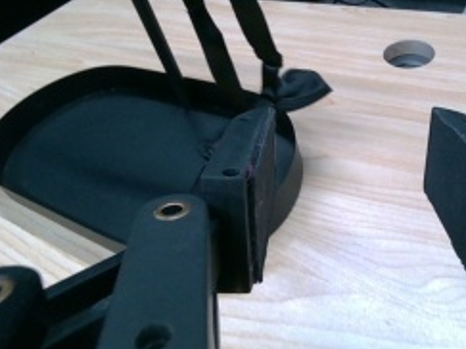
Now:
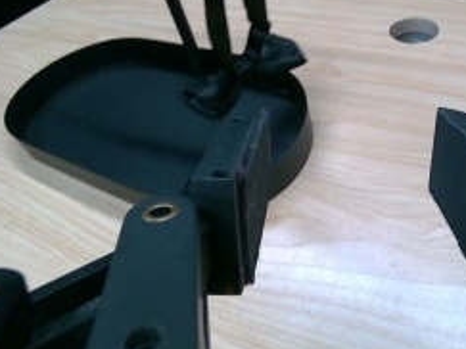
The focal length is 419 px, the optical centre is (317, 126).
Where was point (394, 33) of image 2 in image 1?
[388, 57]
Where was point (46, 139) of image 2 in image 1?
[25, 175]
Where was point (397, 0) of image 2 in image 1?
[392, 21]
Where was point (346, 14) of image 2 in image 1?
[338, 36]
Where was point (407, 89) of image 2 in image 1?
[402, 119]
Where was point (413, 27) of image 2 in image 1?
[408, 50]
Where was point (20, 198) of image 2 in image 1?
out of view
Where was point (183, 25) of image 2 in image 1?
[166, 56]
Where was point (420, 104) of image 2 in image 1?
[416, 137]
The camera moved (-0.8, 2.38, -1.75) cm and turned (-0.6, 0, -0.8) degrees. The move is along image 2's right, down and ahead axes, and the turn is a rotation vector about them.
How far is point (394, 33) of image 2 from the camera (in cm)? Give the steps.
In image 1: (388, 57)
Lens distortion: small
Corrected for the turn = (388, 57) rotated by (0.6, 0, 0.8) degrees = (389, 53)
Disparity in y = 53 - 33 = 20 px
Pixels from centre = 53 - 126 = -73 px
Depth = (focal length * move down - pixels from centre * move ahead) / disparity = (419 * 2.38 - (-73) * (-1.75)) / 20 = (997.22 - 127.75) / 20 = 869.47 / 20 = 43.5 cm
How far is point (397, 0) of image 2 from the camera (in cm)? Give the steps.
In image 1: (392, 21)
Lens distortion: small
Corrected for the turn = (392, 21) rotated by (0.6, 0, 0.8) degrees = (394, 17)
Disparity in y = 17 - 0 = 17 px
Pixels from centre = 17 - 126 = -109 px
Depth = (focal length * move down - pixels from centre * move ahead) / disparity = (419 * 2.38 - (-109) * (-1.75)) / 17 = (997.22 - 190.75) / 17 = 806.47 / 17 = 47.4 cm
